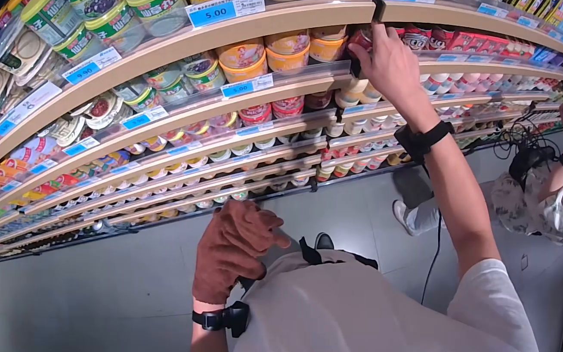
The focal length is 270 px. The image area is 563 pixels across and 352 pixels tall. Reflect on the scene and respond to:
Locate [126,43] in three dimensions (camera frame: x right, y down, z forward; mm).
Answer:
(-199, -183, 274)

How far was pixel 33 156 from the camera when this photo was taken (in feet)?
1.330

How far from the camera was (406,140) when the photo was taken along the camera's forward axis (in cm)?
41.8

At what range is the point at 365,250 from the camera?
1.468 meters

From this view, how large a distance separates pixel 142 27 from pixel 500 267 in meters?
0.580

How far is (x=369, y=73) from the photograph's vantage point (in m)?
0.397

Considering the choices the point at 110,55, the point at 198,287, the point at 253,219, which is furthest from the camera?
the point at 253,219

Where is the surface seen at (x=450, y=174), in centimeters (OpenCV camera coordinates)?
(25.9, -0.8, 34.4)

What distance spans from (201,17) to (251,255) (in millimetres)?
410

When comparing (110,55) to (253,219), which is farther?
(253,219)

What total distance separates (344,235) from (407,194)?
444mm

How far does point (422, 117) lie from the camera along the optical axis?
1.181 ft

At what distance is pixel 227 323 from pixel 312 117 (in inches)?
20.57

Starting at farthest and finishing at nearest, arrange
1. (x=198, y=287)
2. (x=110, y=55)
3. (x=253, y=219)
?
(x=253, y=219) > (x=198, y=287) > (x=110, y=55)

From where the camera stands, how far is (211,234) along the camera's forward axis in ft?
1.411

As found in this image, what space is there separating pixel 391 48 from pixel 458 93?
500 millimetres

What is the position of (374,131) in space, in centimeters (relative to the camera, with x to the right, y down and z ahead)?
(33.5, -16.5, 90.2)

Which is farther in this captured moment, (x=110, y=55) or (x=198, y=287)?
(x=198, y=287)

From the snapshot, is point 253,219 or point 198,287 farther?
point 253,219

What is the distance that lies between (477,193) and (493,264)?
115 millimetres

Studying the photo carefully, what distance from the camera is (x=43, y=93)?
25.8 cm

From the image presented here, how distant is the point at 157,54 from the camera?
30.5 cm

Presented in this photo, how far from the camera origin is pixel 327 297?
1.146 feet
